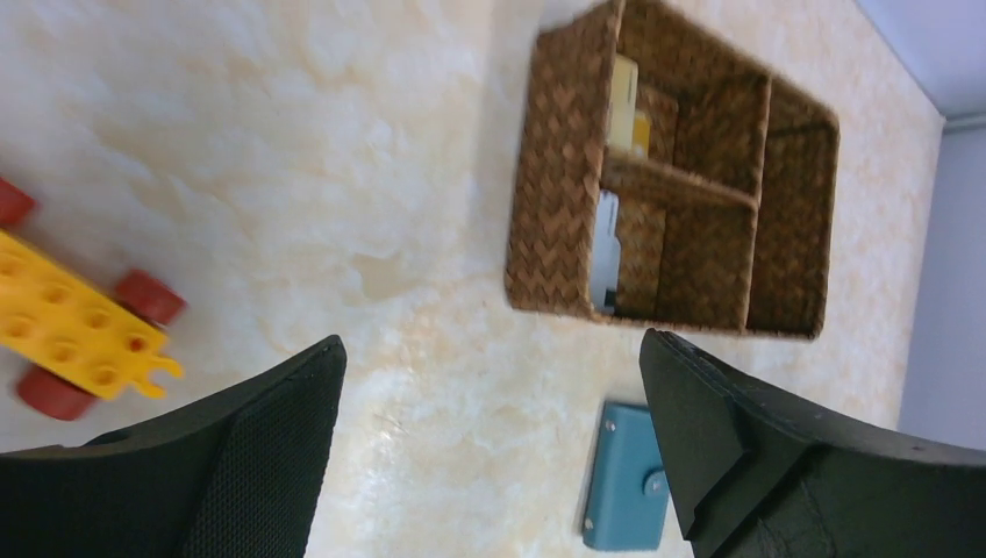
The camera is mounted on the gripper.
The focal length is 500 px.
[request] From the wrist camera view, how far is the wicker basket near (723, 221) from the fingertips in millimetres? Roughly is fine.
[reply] roughly 279 millimeters
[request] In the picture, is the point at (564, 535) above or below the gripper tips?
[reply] below
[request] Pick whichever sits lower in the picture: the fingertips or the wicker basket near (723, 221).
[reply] the fingertips
